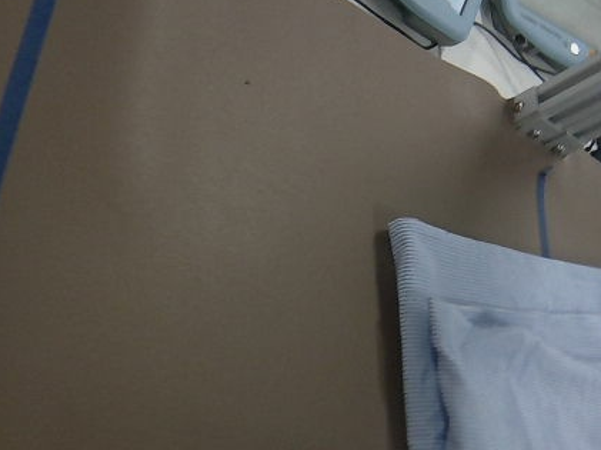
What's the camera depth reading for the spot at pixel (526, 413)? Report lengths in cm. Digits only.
44.4
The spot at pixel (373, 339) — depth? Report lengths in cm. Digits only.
38.8
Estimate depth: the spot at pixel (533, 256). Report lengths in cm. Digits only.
50.3
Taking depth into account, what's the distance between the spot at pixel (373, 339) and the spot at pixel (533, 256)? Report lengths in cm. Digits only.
17.7
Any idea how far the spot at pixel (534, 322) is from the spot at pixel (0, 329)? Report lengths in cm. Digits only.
36.5
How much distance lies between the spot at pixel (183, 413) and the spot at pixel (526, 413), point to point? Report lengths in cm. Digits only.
25.2
